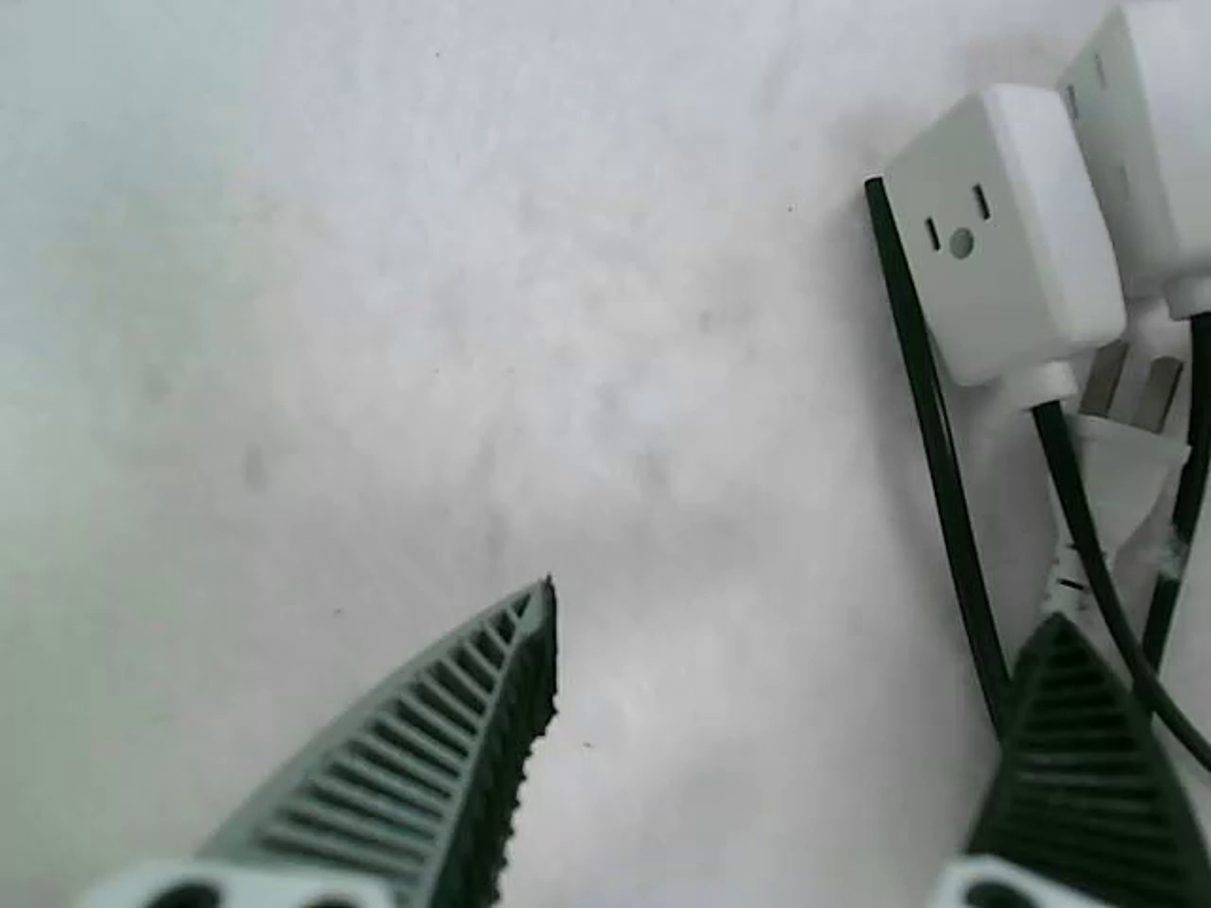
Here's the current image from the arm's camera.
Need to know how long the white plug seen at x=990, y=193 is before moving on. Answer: About 5.1 centimeters.
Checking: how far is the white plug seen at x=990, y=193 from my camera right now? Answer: Roughly 13.8 centimeters from the viewpoint.
